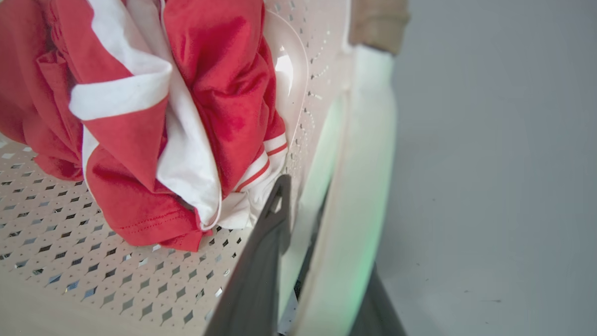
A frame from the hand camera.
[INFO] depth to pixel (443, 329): 38.3 cm
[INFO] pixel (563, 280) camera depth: 39.1 cm
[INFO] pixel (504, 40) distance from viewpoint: 35.5 cm
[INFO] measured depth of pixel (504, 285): 38.9 cm
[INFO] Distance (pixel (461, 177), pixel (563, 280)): 25.4 cm
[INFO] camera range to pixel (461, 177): 40.3 cm
